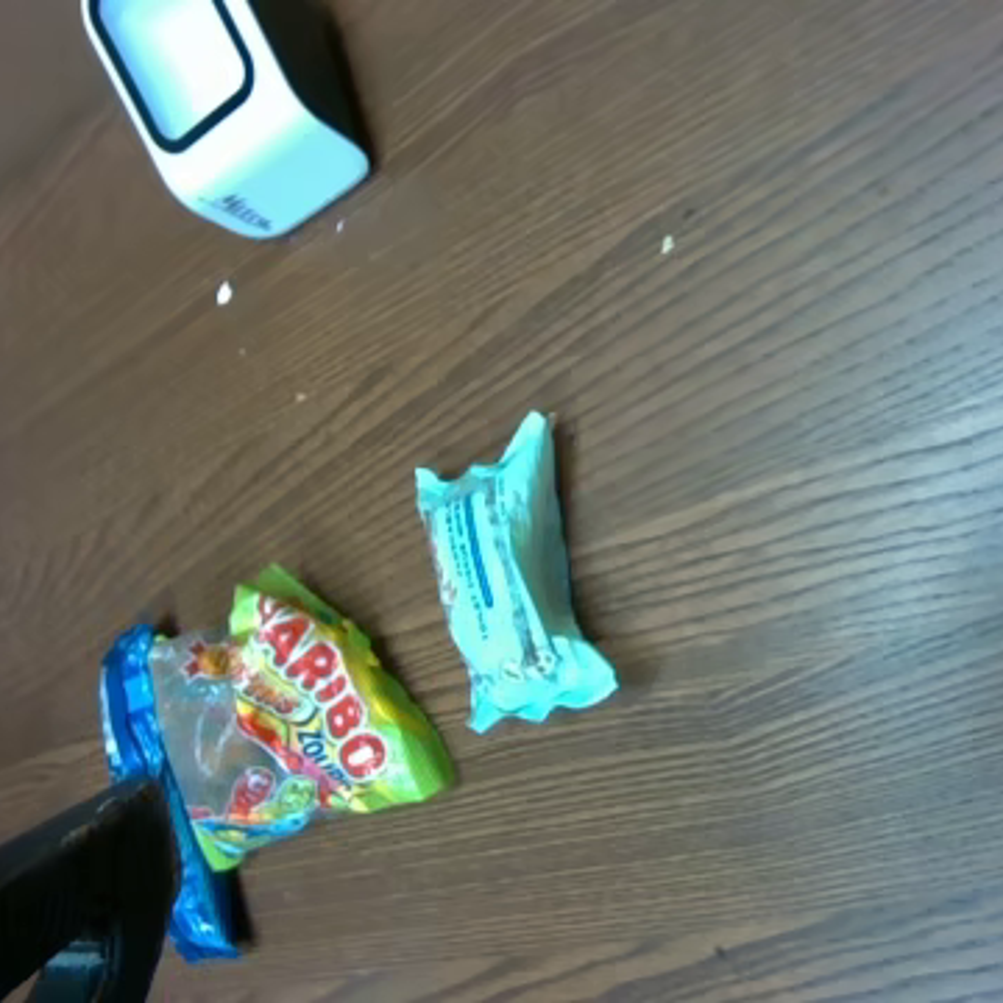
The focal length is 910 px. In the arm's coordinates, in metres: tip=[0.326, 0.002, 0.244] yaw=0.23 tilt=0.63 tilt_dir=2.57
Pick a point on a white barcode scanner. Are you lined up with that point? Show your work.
White barcode scanner: pixel (229, 73)
Spot straight below the gripper: (938, 604)
Offset right in the image ≈ -0.294 m
Offset up in the image ≈ 0.229 m
Image right, in the arm's axes = (cos(yaw), sin(yaw)) = (cos(0.23), sin(0.23)) = (0.974, 0.228)
Image up, in the arm's axes = (-sin(yaw), cos(yaw)) = (-0.228, 0.974)
Move = offset right × image right + offset up × image up = -0.294 × (0.974, 0.228) + 0.229 × (-0.228, 0.974) = (-0.339, 0.156) m
Target = tip + move = (0.326, 0.002) + (-0.339, 0.156) = (-0.013, 0.158) m
Length of the move = √((-0.339)² + 0.156²) = 0.373 m
Lined up (within 0.02 m)? 0.373 ≥ 0.02, so no
